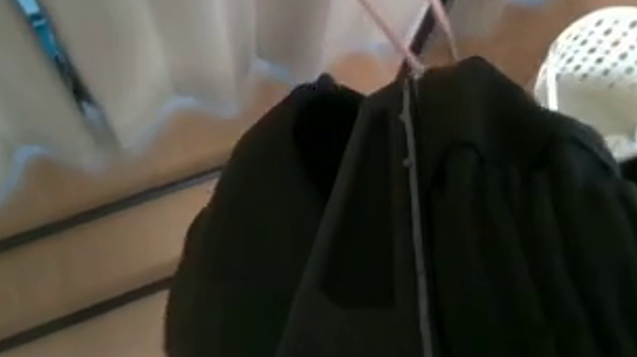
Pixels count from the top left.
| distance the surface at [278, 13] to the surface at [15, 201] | 0.59 meters |
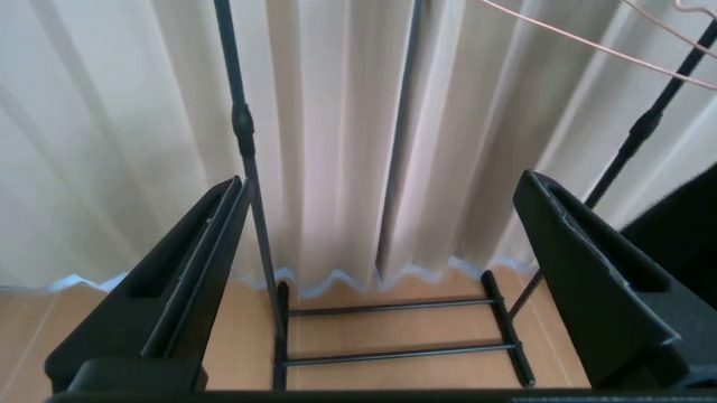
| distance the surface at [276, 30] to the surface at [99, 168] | 0.59 meters |
